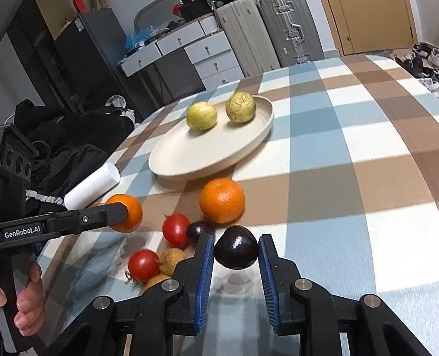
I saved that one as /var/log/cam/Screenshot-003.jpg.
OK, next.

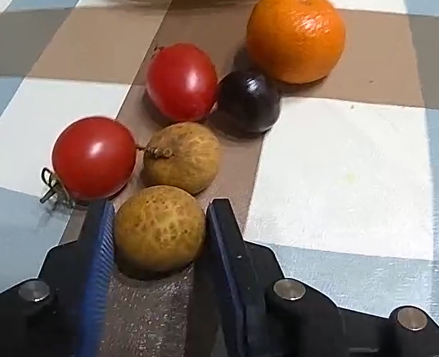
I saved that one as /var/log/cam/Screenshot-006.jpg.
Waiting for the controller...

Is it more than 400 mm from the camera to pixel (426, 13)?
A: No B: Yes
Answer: A
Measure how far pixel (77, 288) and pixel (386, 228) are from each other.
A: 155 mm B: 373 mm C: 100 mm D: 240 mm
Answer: C
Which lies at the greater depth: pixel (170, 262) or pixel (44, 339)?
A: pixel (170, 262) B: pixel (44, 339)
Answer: A
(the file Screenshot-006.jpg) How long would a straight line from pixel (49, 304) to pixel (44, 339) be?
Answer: 8 mm
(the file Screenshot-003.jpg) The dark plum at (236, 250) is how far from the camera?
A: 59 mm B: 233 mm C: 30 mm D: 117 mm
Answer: D
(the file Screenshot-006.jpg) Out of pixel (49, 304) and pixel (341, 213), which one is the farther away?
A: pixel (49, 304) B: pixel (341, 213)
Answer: B
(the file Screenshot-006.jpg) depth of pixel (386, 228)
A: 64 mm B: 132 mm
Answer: B
